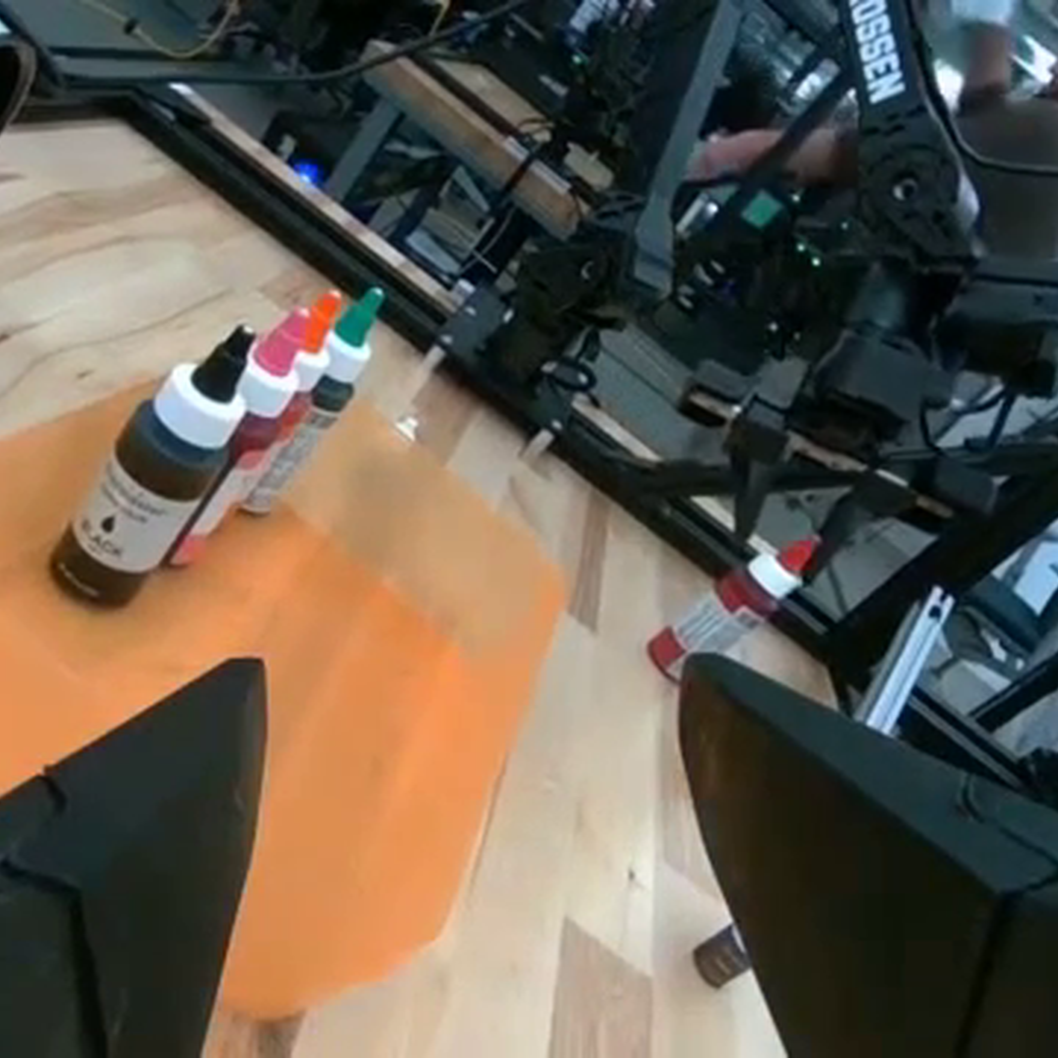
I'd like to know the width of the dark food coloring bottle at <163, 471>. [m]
around 0.034 meters

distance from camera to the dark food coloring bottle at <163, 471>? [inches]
around 12.8 inches

